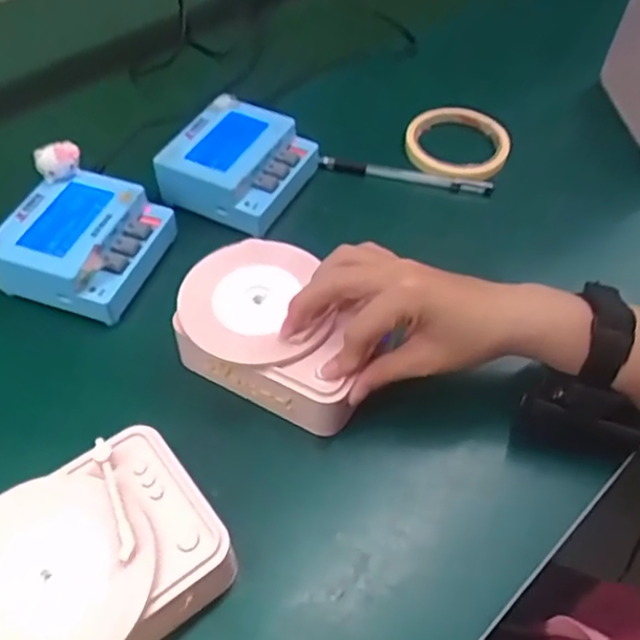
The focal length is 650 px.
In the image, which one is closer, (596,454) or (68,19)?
(596,454)

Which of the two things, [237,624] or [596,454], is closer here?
[596,454]

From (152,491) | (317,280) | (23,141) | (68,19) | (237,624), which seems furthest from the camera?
(68,19)

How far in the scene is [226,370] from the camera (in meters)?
0.418

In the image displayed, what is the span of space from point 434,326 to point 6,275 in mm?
297

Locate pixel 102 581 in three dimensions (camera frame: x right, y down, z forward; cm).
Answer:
(-10.6, 12.7, 31.6)

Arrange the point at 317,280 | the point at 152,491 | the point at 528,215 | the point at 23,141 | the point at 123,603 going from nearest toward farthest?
the point at 123,603 → the point at 152,491 → the point at 317,280 → the point at 528,215 → the point at 23,141

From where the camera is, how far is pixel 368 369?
1.271 feet

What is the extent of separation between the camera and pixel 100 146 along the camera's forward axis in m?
0.726

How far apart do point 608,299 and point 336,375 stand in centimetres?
17.1

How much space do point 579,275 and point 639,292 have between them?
71mm

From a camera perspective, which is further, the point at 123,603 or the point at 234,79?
the point at 234,79

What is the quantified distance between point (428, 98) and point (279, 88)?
21.0cm

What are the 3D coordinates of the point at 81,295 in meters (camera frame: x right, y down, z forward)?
(-0.164, -0.017, 0.448)

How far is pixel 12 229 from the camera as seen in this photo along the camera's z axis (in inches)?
18.25

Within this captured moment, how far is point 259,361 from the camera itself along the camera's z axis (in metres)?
0.395

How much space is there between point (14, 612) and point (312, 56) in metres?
0.725

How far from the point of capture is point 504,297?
1.277ft

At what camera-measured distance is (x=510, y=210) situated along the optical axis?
0.569 meters

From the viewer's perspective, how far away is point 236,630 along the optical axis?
1.551ft

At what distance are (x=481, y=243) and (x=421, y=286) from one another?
0.822 feet

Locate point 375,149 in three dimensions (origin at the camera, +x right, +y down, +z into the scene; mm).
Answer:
(86, -265, 1012)

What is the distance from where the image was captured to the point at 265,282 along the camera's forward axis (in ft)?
1.408
